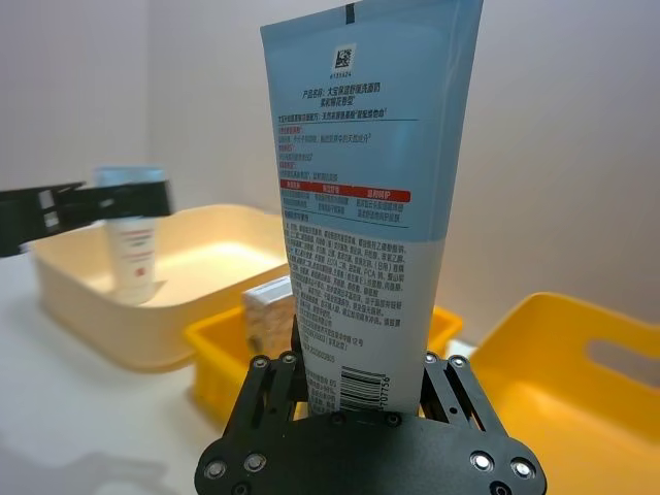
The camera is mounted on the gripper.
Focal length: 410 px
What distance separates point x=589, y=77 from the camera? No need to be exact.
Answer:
40 centimeters
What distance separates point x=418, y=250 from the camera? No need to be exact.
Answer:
11 centimeters
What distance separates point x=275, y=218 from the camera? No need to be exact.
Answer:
69 centimeters
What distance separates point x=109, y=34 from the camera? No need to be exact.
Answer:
76 centimeters
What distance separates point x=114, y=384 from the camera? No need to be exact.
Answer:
38 centimeters
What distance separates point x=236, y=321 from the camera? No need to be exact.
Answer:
40 centimeters
